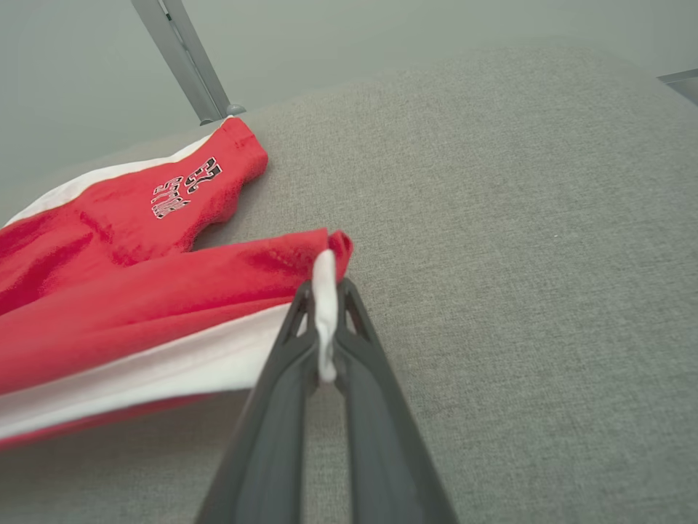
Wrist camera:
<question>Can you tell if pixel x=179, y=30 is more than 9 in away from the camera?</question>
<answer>Yes</answer>
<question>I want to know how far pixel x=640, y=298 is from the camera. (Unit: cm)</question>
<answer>17.9 cm</answer>
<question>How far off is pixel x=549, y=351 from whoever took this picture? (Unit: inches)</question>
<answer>6.7 in</answer>
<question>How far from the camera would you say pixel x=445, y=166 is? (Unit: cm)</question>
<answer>25.6 cm</answer>
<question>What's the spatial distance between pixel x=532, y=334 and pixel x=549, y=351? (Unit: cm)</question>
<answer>1.0 cm</answer>
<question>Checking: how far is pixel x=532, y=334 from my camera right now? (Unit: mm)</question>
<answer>176 mm</answer>
